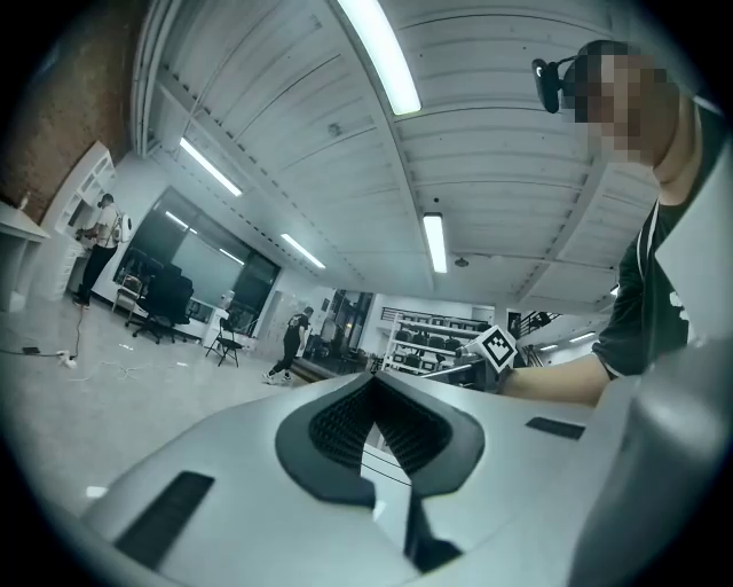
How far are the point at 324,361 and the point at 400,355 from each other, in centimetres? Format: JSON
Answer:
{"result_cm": 280.8}
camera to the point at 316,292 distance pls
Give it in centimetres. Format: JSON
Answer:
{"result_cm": 536.5}
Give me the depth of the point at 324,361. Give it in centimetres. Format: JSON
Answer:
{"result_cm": 516.9}
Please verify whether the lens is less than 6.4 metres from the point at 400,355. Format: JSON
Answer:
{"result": true}
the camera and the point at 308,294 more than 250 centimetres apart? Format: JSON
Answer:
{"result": true}
